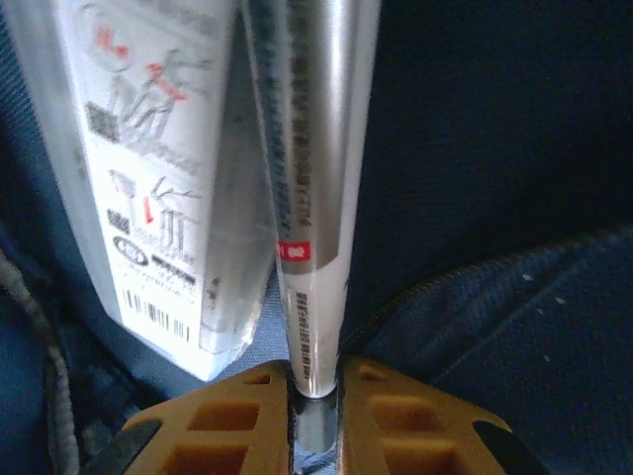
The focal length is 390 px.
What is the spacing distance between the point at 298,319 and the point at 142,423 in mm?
30

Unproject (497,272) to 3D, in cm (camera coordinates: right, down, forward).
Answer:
(2.9, 0.6, 6.2)

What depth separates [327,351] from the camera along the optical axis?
7.3 cm

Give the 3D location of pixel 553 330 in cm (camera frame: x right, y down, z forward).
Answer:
(3.8, 1.5, 6.2)

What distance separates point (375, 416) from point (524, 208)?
4.4cm

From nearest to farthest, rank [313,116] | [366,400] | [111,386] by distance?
[313,116], [366,400], [111,386]

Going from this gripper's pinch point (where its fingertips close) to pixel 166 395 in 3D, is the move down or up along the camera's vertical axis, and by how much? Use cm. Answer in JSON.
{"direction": "down", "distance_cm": 3.0}

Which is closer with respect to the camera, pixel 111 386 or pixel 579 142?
pixel 579 142

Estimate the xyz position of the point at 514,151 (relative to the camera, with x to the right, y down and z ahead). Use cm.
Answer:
(2.8, -1.2, 5.4)

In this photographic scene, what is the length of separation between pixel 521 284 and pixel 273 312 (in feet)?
0.191

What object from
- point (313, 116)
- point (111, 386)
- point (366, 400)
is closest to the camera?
point (313, 116)

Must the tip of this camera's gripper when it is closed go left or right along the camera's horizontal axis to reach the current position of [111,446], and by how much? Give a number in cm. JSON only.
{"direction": "left", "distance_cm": 3.2}

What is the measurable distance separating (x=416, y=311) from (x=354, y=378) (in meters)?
0.019

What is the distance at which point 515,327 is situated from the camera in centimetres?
6.5

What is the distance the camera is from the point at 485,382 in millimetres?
74

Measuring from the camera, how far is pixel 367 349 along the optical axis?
85 mm

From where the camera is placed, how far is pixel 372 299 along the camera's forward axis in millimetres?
79

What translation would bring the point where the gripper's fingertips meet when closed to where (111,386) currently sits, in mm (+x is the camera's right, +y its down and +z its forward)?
(-92, 30, 75)

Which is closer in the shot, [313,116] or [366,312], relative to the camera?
[313,116]

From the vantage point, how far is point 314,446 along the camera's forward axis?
0.303ft

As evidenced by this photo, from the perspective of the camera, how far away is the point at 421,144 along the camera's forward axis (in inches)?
2.38

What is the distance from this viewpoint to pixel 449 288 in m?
0.068

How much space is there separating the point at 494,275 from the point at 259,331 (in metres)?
0.063

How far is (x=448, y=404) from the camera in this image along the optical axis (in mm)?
68

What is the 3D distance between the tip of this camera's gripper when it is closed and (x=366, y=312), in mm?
25
